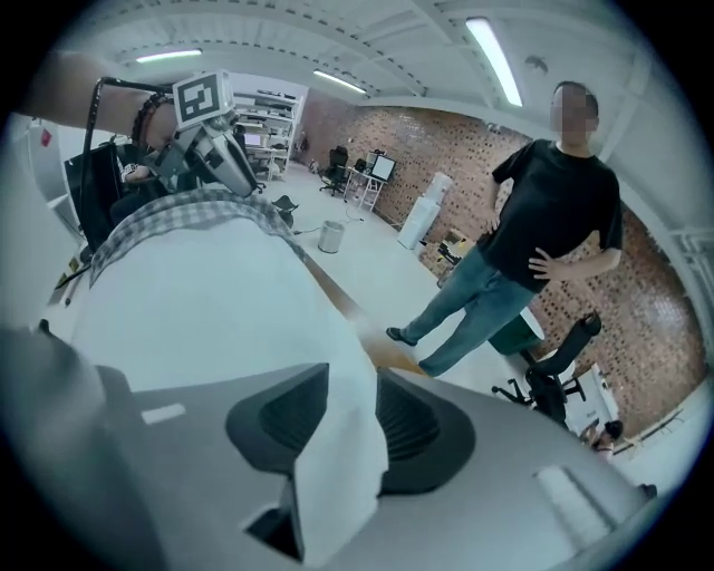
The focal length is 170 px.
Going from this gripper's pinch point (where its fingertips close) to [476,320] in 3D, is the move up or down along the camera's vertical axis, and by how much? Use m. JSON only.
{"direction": "down", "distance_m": 0.151}

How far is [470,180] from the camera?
207.2cm

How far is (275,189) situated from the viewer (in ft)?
9.388

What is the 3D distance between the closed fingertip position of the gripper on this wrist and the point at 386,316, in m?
1.433

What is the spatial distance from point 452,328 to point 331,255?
5.109 ft

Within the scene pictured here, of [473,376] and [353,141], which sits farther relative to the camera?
[353,141]

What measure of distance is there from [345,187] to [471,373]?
4.073 meters

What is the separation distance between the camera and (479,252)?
2.291ft

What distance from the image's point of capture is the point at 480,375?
1.297m

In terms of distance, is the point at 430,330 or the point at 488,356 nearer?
the point at 430,330

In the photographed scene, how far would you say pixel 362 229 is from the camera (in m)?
2.703

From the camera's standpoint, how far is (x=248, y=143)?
2.375 metres

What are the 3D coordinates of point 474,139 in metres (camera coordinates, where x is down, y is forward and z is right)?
(-2.166, 1.828, 1.812)

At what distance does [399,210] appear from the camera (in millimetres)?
3142

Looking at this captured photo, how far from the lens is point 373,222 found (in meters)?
3.102

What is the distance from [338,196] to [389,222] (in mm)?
1319

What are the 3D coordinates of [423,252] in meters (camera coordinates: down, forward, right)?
(-0.437, 2.517, 1.034)

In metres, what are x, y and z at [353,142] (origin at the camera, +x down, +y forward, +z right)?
(-3.609, 3.695, -0.094)

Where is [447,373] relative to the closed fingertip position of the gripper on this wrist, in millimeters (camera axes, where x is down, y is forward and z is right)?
(724, 1116, 773)

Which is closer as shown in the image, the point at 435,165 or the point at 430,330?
the point at 430,330

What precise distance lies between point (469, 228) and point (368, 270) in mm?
1749

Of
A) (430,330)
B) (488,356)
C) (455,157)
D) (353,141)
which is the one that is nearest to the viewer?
(430,330)

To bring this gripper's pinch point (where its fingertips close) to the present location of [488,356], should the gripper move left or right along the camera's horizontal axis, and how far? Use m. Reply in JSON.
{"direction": "right", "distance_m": 1.474}

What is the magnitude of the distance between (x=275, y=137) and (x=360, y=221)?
254.8 cm

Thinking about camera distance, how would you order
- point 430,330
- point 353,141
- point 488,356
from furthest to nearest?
point 353,141 > point 488,356 > point 430,330

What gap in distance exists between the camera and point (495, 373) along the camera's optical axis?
4.505 feet

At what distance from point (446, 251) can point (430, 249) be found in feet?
0.872
